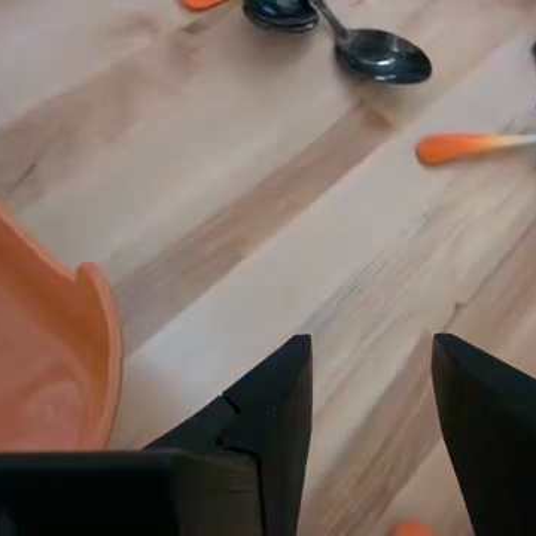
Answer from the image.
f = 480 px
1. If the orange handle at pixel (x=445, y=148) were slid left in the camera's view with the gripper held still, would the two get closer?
yes
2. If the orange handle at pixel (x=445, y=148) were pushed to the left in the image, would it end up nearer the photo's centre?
yes
